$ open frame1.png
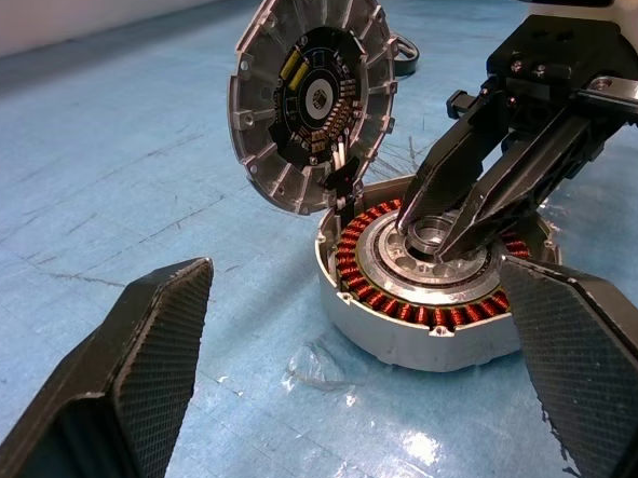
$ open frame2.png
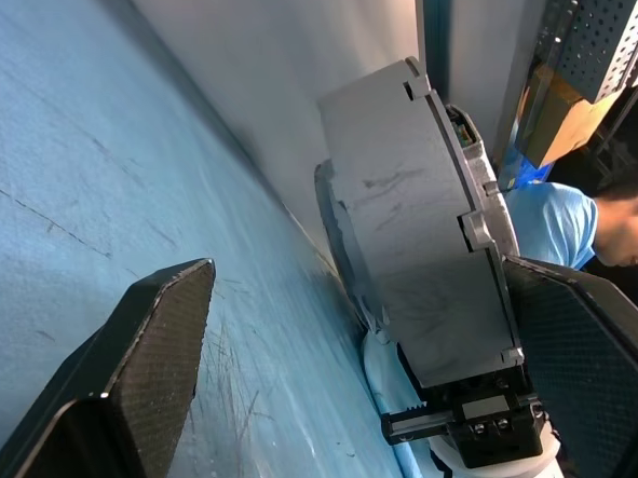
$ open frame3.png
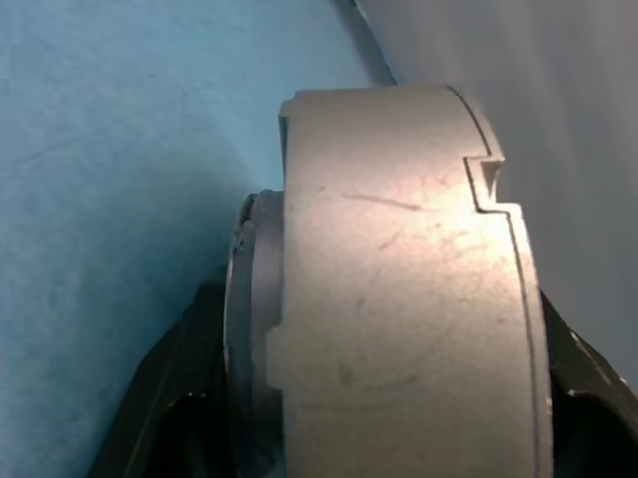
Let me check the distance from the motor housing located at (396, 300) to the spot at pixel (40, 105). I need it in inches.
4
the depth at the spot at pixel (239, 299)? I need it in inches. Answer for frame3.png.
3
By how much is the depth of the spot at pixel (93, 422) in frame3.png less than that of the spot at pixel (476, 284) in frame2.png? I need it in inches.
1
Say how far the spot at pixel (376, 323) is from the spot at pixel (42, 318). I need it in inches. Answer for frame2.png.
4
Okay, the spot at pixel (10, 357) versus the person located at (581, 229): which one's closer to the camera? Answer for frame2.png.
spot at pixel (10, 357)
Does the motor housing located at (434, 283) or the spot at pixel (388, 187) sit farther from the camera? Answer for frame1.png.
spot at pixel (388, 187)
